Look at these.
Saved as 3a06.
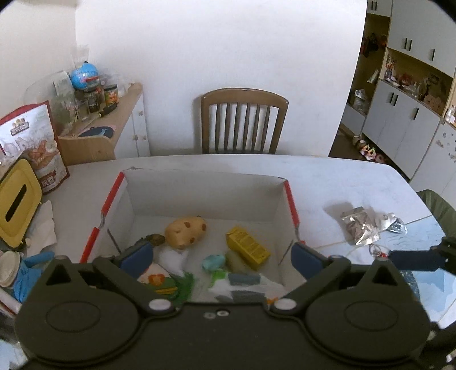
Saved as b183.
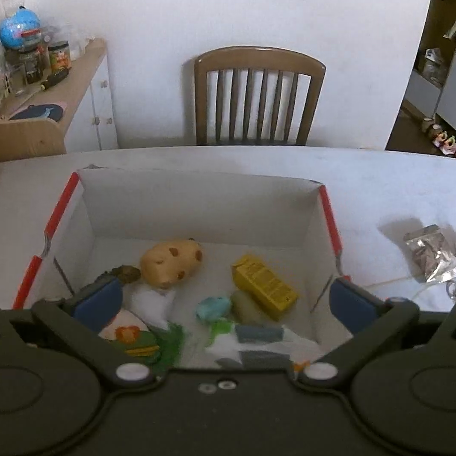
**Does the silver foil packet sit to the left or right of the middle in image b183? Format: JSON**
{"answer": "right"}

